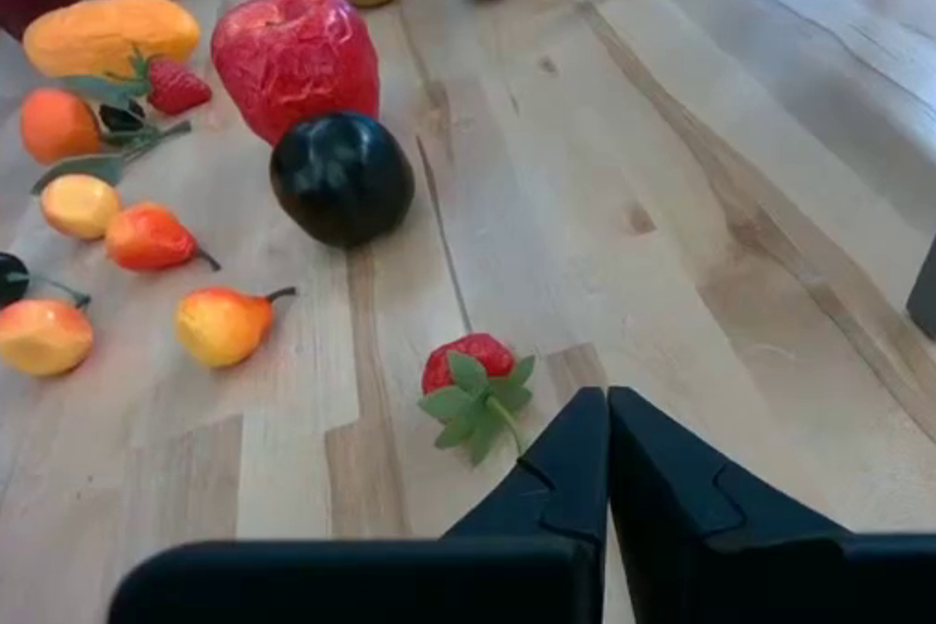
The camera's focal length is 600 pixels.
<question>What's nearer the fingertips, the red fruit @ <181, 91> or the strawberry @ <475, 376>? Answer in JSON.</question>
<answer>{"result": "strawberry"}</answer>
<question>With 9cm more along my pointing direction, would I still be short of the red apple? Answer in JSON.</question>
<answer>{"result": true}</answer>
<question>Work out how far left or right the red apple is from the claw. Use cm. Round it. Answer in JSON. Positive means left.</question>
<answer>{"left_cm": 13}</answer>
